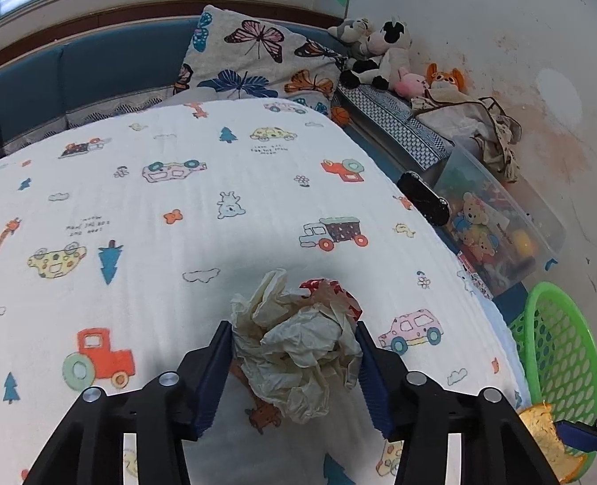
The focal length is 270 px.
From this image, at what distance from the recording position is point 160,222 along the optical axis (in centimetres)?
16.5

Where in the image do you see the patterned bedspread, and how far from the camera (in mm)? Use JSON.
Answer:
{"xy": [158, 205], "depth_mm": 173}

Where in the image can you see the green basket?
[566,347]

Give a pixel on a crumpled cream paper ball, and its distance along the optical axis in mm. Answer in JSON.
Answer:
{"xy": [300, 352], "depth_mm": 96}

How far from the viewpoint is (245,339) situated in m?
0.108

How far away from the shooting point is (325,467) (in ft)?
0.322

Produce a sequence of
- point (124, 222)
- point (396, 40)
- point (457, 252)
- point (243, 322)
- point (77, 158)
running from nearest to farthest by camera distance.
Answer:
point (243, 322) → point (124, 222) → point (77, 158) → point (457, 252) → point (396, 40)

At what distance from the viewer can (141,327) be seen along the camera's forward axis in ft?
0.396

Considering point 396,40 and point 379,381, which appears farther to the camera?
point 396,40

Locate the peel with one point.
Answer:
(550,440)

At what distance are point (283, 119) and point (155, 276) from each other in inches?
9.18

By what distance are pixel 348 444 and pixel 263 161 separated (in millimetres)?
221

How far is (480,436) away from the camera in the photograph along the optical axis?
48 mm

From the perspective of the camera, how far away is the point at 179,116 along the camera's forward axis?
0.256 m

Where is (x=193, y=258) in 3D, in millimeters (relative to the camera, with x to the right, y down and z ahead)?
(-63, 9, 155)

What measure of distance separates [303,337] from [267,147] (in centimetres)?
19.9

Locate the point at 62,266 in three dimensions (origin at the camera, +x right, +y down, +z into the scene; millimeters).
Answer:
(-149, 12, 125)

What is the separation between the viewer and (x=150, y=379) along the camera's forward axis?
10.6 centimetres

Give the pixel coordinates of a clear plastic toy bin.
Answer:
(495,223)

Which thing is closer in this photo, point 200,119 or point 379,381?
point 379,381

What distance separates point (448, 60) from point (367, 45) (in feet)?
1.110

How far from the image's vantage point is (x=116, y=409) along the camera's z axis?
58 mm
